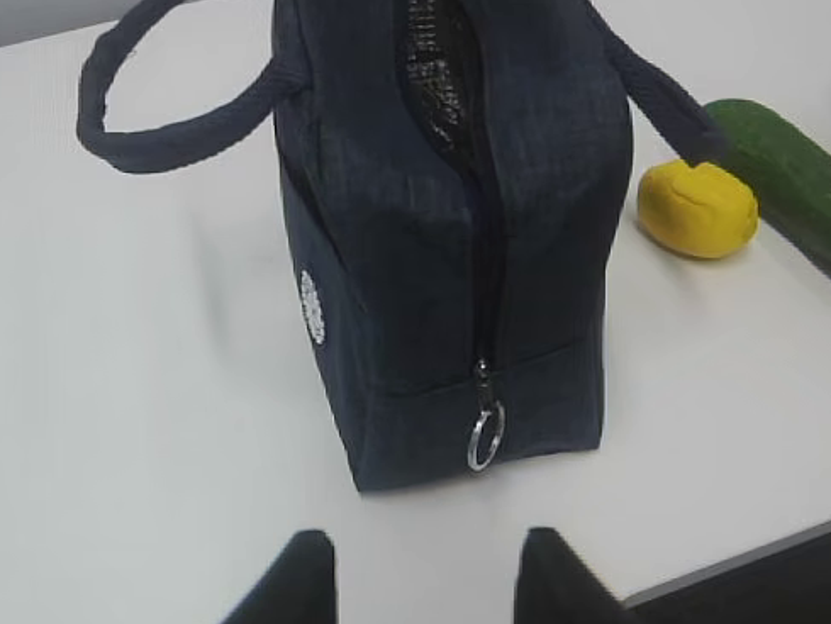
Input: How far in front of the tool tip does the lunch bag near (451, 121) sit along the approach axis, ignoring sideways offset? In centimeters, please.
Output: 16.2 cm
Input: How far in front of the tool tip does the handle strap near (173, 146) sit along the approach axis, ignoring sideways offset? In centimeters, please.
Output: 17.2 cm
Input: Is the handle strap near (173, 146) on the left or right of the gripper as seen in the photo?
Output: left
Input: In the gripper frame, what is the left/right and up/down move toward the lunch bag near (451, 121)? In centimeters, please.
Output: 1.0 cm right; 5.2 cm up
